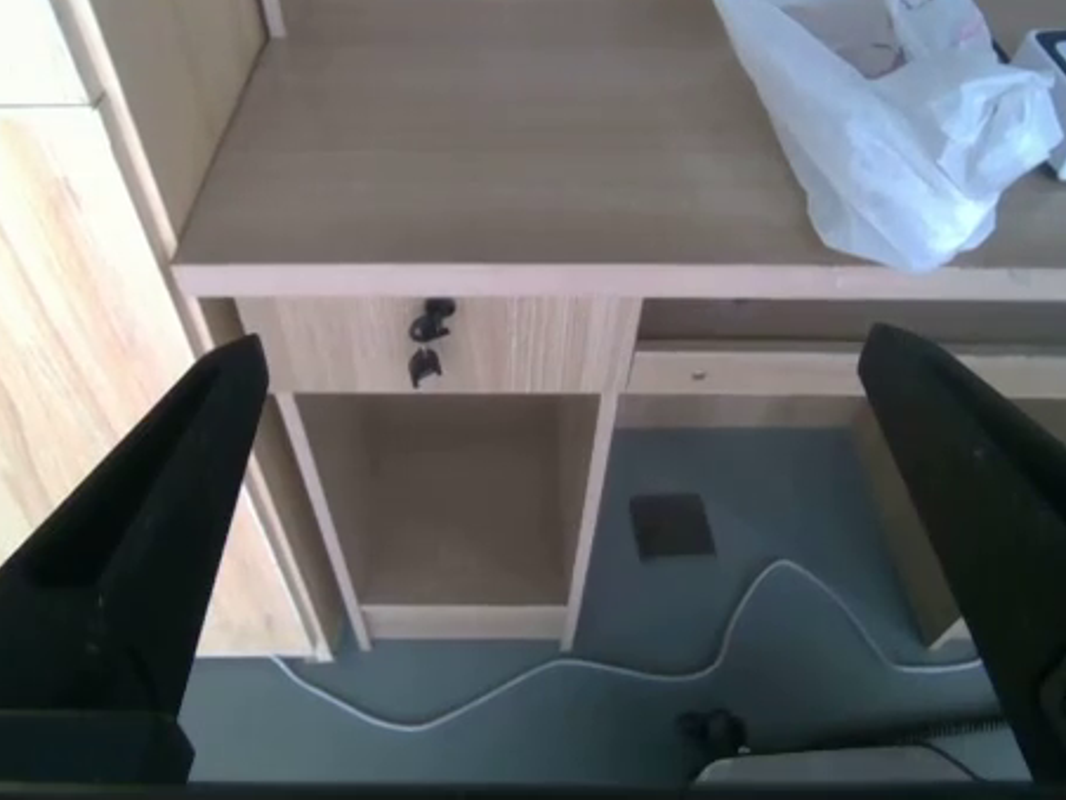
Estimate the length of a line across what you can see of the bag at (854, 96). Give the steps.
Physical span ≈ 15.5 cm
Edges: (777, 131), (989, 35)
Span in the image = sqrt((989 - 777)^2 + (131 - 35)^2) = 233 px
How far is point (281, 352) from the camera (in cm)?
55.4
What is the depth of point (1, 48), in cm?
37.7
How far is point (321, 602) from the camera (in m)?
0.876
